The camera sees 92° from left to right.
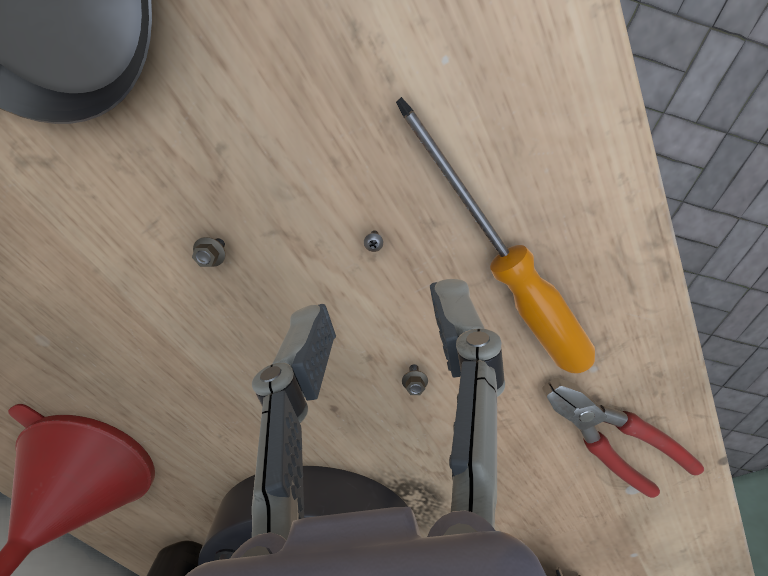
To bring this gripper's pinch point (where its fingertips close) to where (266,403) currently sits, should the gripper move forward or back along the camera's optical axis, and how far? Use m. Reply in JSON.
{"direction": "back", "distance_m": 0.031}

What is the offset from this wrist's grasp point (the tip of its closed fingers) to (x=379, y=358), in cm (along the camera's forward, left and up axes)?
(14.7, 0.2, -3.7)

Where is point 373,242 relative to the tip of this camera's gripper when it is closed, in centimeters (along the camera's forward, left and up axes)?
(8.8, 0.5, 4.2)

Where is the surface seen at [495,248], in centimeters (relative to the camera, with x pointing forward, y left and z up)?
(21.9, -6.6, 2.3)

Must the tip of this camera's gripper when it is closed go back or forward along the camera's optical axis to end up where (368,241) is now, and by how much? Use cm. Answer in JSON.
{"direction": "forward", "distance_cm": 8.6}

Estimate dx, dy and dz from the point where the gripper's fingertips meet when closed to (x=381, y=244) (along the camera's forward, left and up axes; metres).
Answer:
(0.087, 0.000, 0.041)

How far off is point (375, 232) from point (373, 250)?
0.015m

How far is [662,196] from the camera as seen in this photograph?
0.709 feet

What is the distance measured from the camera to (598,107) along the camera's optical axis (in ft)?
0.639

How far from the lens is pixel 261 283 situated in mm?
248

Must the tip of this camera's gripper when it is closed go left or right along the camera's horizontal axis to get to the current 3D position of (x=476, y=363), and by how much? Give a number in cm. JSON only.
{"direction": "right", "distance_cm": 2.5}

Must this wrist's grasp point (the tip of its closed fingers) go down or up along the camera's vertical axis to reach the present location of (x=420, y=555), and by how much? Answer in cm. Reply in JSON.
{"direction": "down", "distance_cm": 2.0}

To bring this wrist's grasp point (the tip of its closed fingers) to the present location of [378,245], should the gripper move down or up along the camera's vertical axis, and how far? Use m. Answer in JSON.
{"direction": "up", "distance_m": 0.040}

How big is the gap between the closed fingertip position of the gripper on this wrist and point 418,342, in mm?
144

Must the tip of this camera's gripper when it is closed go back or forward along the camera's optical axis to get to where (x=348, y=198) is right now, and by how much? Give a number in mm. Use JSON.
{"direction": "forward", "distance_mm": 91}

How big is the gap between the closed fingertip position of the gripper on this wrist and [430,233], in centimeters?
11.6

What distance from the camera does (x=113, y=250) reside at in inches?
9.41

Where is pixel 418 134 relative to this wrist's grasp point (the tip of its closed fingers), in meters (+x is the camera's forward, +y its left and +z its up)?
(0.061, -0.019, 0.094)
